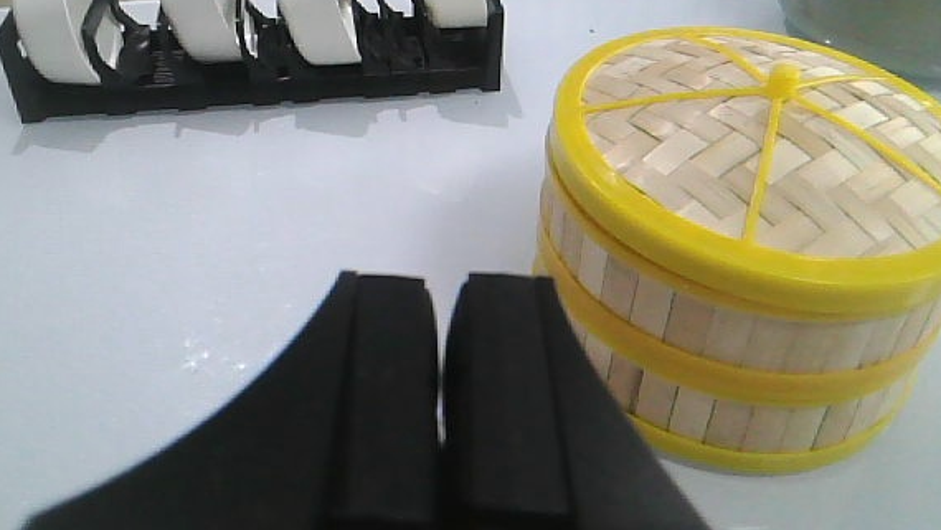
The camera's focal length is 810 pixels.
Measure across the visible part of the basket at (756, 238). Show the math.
Real span ≈ 24.9 cm
Opposite edges: (725, 468), (779, 36)
Span in pixels = √((779 - 725)² + (468 - 36)²) = 435 px
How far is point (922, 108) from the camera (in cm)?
41.2
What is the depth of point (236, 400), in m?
0.080
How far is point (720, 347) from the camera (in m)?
0.372
